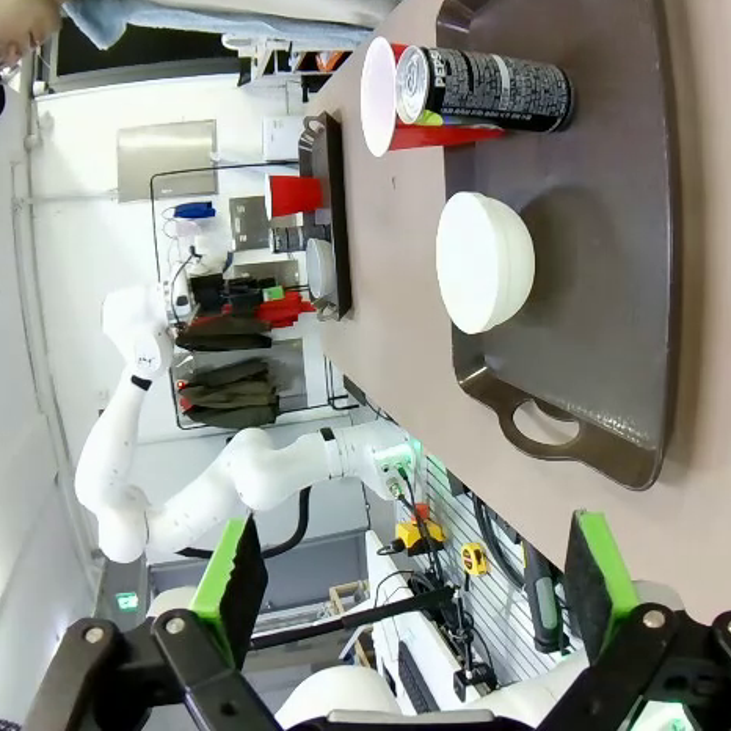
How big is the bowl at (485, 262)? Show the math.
Physical size ≈ 10.1 cm
Opposite edges: (485, 196), (485, 331)
Apparent size = 331 - 196 = 135 px
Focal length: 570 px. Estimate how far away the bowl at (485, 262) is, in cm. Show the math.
Depth = focal length × physical size / apparent size = 570 × 10.1 / 135 = 42.6 cm
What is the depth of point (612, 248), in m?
0.352
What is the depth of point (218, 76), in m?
3.934
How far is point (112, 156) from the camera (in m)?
3.812
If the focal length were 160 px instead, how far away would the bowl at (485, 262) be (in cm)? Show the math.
Depth = focal length × physical size / apparent size = 160 × 10.1 / 135 = 12.0 cm
